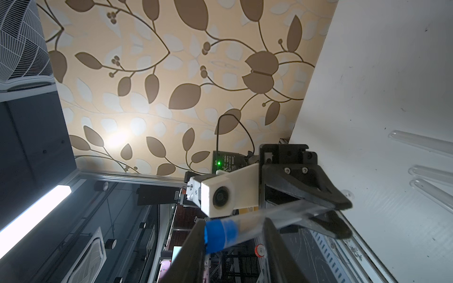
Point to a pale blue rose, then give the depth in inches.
not visible
Point to a blue stopper, then give the depth in inches.
(220, 234), 3.7 in
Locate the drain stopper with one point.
not in the image
